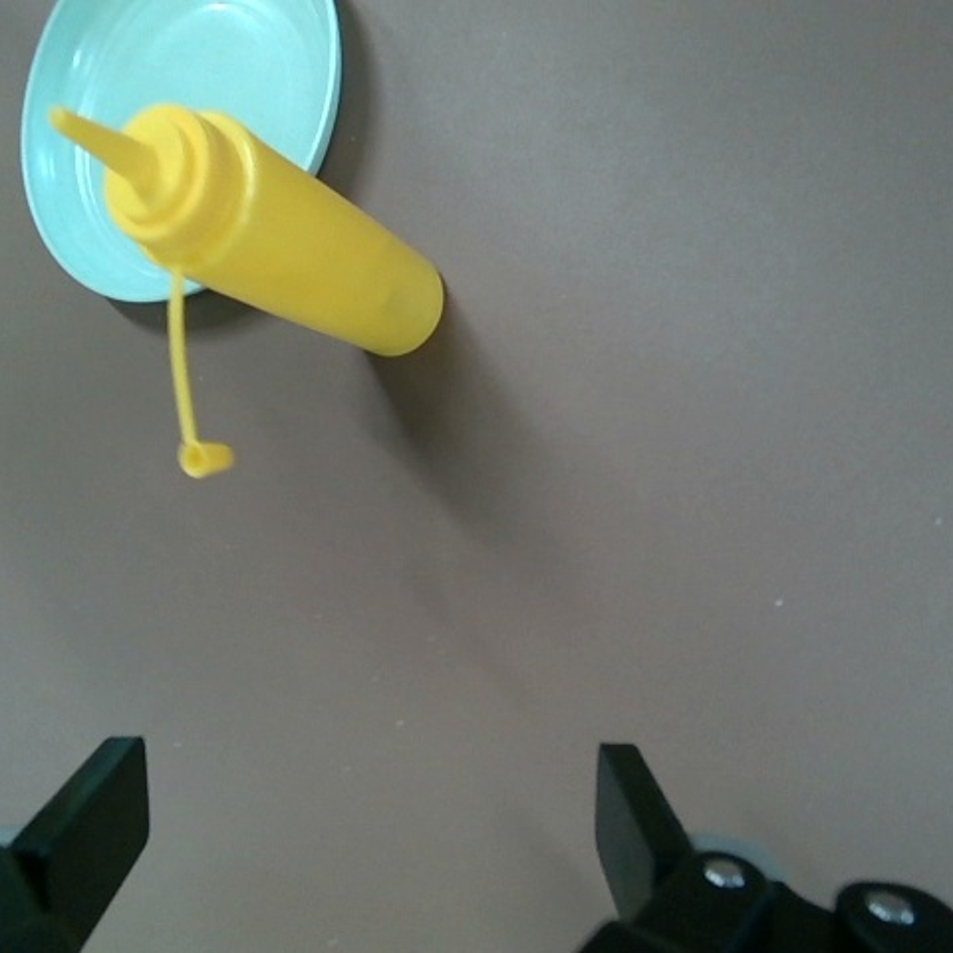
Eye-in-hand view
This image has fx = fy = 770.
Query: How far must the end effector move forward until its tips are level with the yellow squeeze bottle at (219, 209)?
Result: Roughly 59 mm ahead of the tips.
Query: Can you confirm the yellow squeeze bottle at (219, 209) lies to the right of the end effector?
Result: nope
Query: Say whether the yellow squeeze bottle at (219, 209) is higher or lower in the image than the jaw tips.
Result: In the image, the yellow squeeze bottle at (219, 209) appears higher than the jaw tips.
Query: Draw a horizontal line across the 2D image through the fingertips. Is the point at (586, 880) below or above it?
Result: In the 2D image, the point at (586, 880) is below the fingertips.
